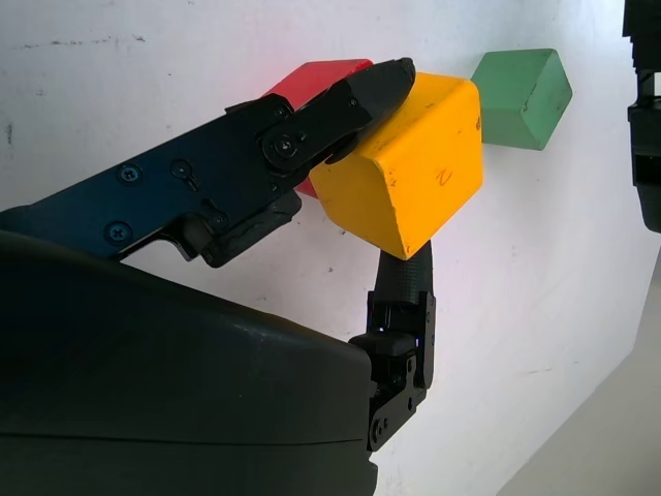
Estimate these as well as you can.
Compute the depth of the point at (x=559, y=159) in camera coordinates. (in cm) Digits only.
38.8
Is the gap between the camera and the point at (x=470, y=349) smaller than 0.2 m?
no
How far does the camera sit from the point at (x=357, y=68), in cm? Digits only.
16.5
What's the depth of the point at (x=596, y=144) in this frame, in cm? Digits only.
42.5
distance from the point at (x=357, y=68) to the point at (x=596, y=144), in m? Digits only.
0.372
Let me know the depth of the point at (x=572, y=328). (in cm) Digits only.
56.1
